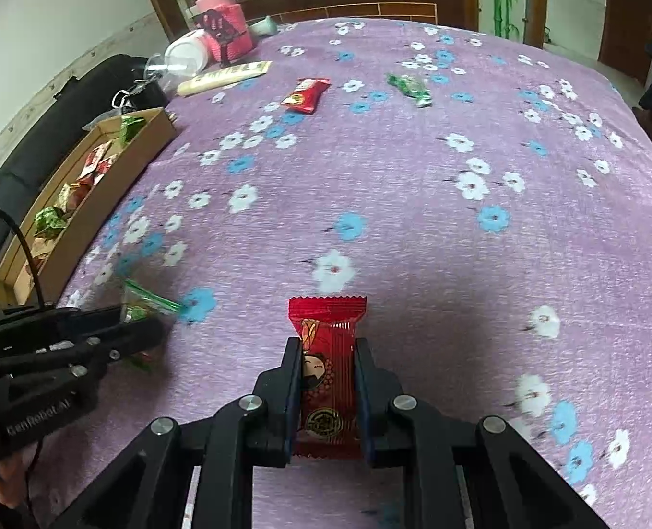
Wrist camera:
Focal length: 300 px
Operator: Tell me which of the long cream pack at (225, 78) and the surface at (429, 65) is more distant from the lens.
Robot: long cream pack at (225, 78)
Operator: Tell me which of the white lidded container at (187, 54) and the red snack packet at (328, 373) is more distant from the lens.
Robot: white lidded container
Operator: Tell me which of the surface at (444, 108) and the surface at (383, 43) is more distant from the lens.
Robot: surface at (383, 43)
